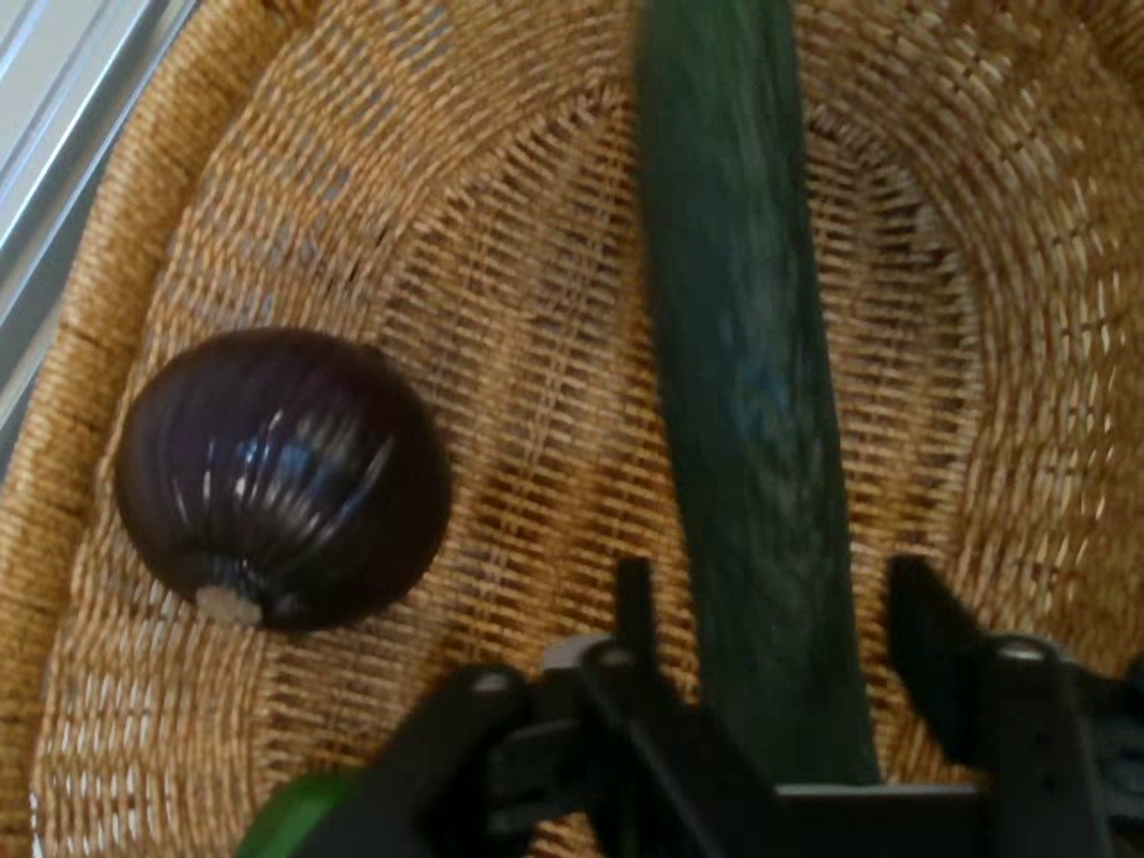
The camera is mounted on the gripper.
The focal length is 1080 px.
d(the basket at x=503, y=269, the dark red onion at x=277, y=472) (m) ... 0.102
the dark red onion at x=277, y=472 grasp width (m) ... 0.078
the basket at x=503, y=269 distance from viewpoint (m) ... 0.316
